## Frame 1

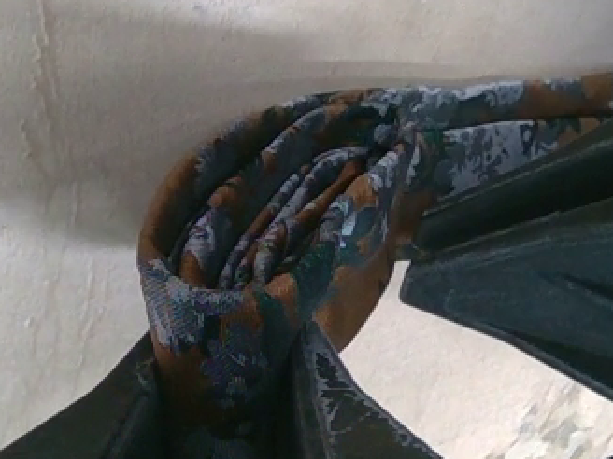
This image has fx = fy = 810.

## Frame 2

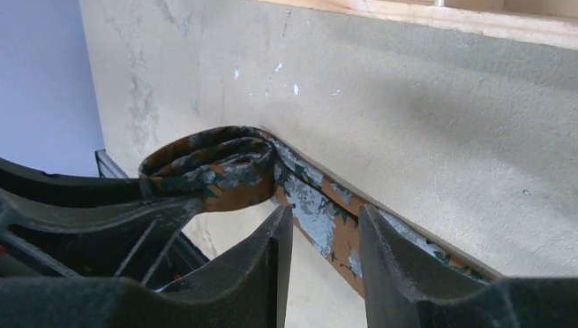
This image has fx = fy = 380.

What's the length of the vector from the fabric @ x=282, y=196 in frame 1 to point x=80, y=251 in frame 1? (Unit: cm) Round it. Approximately 6 centimeters.
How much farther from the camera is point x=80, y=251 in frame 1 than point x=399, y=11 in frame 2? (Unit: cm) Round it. 6 centimeters.
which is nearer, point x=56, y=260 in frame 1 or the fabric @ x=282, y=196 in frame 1 The fabric @ x=282, y=196 in frame 1.
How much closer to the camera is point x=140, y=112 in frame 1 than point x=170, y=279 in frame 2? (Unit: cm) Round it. 31 centimeters.
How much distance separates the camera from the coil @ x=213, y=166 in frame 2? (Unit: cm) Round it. Approximately 26 centimeters.
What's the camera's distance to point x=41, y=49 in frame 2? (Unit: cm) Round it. Approximately 59 centimeters.
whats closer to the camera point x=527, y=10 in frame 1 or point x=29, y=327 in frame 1 Point x=29, y=327 in frame 1.
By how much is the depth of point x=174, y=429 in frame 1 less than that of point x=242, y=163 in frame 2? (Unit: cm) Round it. 14 centimeters.
